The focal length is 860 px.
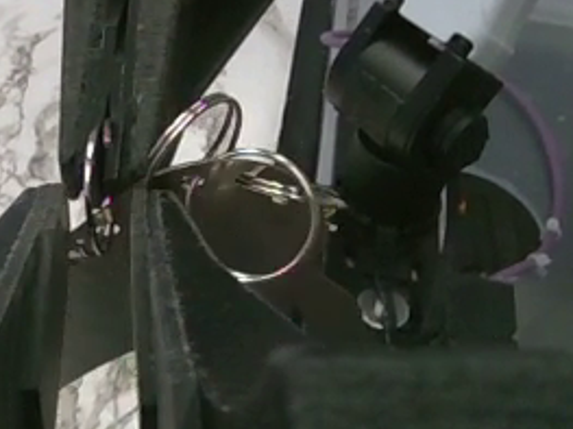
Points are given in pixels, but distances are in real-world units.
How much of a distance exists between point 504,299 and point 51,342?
0.457 metres

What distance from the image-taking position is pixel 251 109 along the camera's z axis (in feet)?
2.106

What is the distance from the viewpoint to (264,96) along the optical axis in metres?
0.656

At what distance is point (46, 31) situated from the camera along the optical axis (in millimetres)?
664

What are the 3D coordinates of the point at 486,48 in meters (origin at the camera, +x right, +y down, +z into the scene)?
(0.105, -0.089, 0.470)

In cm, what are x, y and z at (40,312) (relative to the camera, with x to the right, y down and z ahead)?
(-3.5, 1.4, 12.2)

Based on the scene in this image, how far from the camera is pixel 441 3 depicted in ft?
1.548

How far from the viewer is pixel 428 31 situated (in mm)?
475

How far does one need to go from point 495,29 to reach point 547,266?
18.3 centimetres

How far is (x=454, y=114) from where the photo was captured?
1.583ft

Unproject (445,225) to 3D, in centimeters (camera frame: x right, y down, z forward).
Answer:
(10.3, 0.5, 59.7)

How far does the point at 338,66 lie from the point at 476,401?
472 millimetres

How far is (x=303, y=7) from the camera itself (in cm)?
74.8

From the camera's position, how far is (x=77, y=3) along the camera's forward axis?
14.5 cm

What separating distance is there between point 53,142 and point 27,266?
497 millimetres

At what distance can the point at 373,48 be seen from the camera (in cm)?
48.4

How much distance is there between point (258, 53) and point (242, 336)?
24.50 inches
